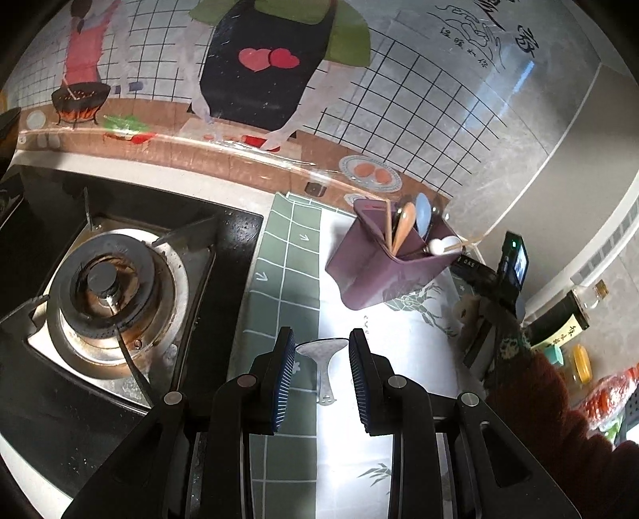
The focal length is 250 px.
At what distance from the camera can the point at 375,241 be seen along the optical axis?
24.9cm

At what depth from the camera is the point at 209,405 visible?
66mm

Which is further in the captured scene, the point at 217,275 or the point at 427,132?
the point at 427,132

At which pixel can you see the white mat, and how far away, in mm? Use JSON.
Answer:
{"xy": [399, 339], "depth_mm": 306}

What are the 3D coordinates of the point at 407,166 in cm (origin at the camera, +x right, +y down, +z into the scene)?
(14.5, -17.3, 36.8)

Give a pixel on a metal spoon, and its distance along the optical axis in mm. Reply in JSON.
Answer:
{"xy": [322, 353], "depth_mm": 210}

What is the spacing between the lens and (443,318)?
0.37m

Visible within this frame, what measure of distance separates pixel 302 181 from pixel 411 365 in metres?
0.32

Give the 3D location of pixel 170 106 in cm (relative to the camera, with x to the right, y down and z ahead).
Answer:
(-23.8, -26.0, 27.1)

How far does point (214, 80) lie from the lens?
0.25 m

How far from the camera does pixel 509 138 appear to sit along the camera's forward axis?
0.29m

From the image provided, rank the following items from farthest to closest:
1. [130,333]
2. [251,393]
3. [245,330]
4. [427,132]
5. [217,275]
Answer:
[427,132] → [217,275] → [245,330] → [130,333] → [251,393]

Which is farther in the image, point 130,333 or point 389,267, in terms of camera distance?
point 389,267

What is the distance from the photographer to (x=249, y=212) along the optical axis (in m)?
0.34

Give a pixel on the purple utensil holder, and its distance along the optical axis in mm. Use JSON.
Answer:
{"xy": [383, 276], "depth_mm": 257}

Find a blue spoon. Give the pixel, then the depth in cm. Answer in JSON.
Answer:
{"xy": [422, 214], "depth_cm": 31.5}

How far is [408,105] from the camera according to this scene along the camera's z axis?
28.7cm

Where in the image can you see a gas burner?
[108,288]

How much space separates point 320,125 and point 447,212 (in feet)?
0.97

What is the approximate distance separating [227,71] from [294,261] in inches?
11.71

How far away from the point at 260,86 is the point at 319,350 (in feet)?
1.14

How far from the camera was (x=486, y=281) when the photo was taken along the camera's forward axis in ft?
0.93

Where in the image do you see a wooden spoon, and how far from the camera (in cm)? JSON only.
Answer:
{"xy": [403, 228], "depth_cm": 29.3}
